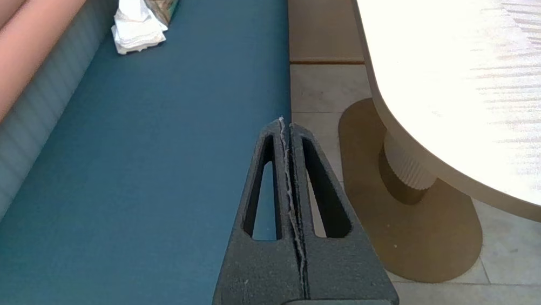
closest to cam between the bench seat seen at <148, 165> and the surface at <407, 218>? The bench seat seen at <148, 165>
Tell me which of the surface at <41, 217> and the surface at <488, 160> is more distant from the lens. The surface at <41, 217>
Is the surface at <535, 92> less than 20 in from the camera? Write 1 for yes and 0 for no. 1
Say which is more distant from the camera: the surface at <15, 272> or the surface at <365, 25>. The surface at <15, 272>
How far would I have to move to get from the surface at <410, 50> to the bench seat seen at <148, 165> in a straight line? 20.4 in
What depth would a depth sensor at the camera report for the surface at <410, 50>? 16.5 in
